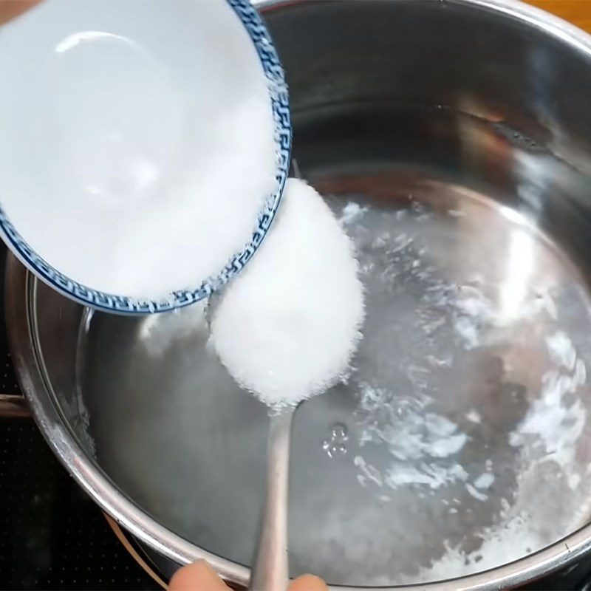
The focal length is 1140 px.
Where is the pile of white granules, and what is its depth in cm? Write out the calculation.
Position in the image: (293, 305)
Edges: (269, 405), (318, 194)
Span in pixels = sqrt((318 - 269)**2 + (405 - 194)**2) = 217 px
Actual span ~ 6.0 cm
Distance = focal length * actual span / span in pixels = 1140 * 6.0 / 217 = 31.5 cm
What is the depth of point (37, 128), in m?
0.294
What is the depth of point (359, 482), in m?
0.347
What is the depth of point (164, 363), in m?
0.373
